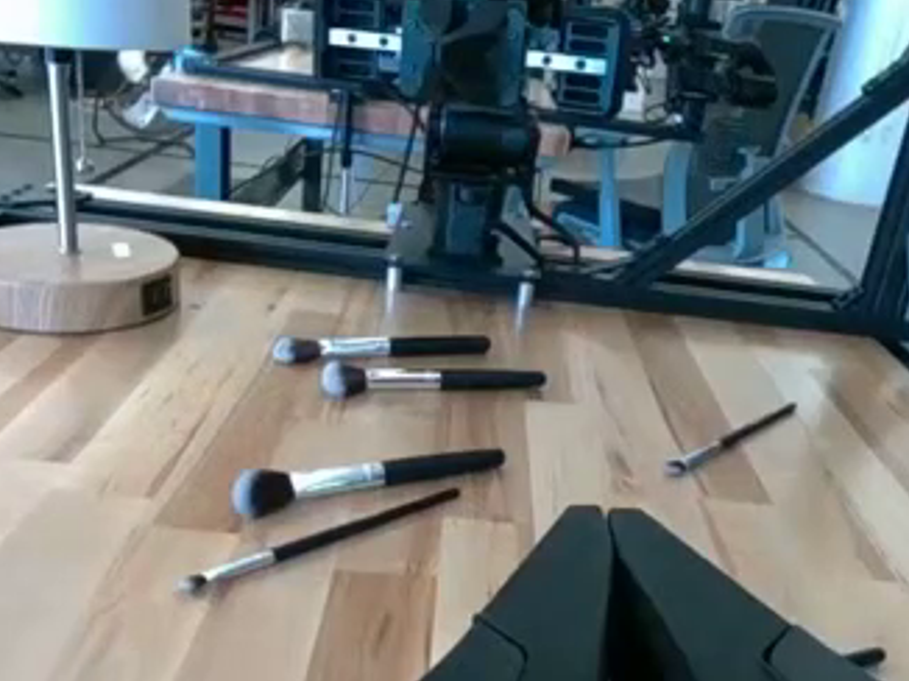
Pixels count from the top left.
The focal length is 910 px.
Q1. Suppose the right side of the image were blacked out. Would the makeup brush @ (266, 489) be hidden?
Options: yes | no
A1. no

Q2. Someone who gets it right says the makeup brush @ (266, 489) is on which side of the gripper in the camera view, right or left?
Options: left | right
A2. left

